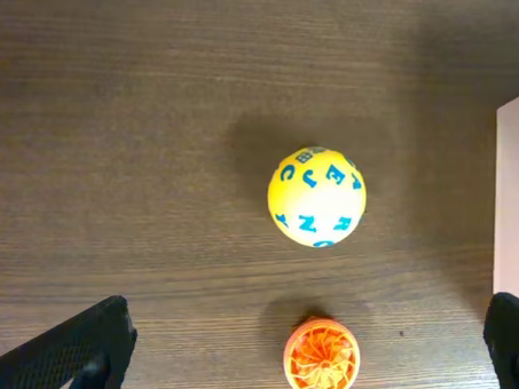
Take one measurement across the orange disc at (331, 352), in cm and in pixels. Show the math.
Actual size ≈ 5.1 cm
Endpoints: (283, 352), (359, 352)
Size in the image = 359 − 283 = 76 px
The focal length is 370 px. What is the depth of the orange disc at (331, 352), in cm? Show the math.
Distance = focal length × actual size ÷ size in the image = 370 × 5.1 ÷ 76 = 24.8 cm
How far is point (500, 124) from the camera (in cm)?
31.4
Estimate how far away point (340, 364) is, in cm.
24.8
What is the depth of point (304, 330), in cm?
25.3
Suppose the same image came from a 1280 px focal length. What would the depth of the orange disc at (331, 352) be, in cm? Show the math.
Distance = focal length × actual size ÷ size in the image = 1280 × 5.1 ÷ 76 = 85.9 cm
